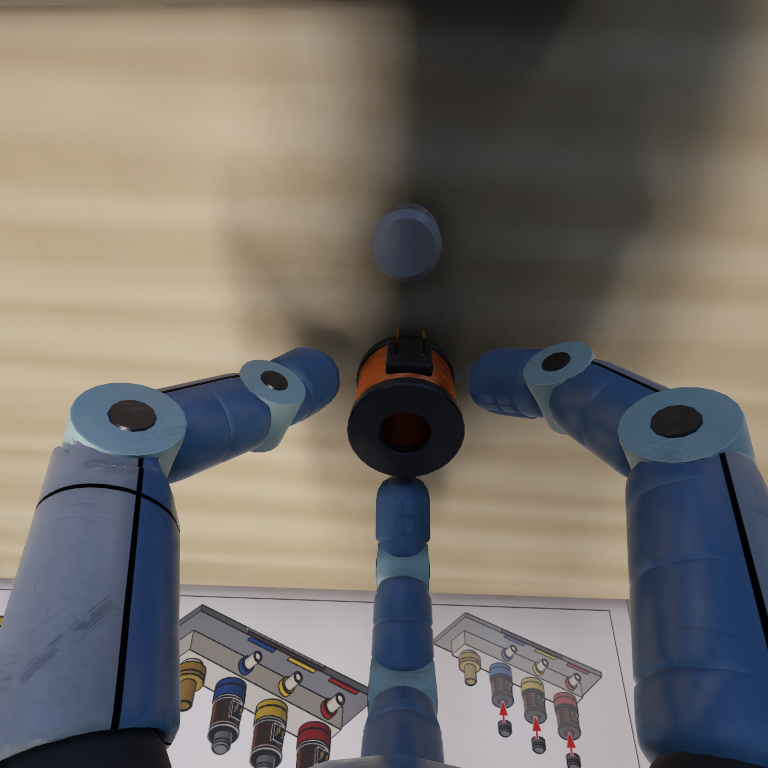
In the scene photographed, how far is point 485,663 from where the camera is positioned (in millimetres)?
214

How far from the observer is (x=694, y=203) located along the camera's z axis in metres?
0.126

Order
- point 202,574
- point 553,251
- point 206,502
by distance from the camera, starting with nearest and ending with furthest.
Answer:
point 553,251 → point 206,502 → point 202,574

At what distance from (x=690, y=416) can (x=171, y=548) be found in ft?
0.268

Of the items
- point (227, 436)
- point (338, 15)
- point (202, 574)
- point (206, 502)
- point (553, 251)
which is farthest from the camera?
point (202, 574)

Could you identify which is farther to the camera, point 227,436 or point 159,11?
point 159,11

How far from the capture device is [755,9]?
104 mm

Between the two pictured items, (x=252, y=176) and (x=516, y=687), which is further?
(x=516, y=687)

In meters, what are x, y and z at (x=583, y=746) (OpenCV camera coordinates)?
(0.090, 0.163, 0.198)

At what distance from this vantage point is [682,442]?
0.068m

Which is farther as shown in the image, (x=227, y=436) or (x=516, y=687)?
(x=516, y=687)

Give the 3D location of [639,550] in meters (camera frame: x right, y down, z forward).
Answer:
(0.035, 0.023, 0.061)

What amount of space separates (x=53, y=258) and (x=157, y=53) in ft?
0.235

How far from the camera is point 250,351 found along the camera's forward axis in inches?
6.14

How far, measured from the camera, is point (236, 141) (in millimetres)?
122

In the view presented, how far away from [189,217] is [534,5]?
0.350 ft

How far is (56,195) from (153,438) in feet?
0.349

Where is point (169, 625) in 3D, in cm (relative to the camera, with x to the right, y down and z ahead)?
(-2.7, 3.0, 5.5)

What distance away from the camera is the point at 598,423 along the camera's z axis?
0.275 feet

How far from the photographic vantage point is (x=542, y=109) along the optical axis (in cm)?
11.6

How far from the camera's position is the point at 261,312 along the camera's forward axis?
0.486 feet

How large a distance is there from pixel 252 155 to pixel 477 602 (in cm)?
22.2
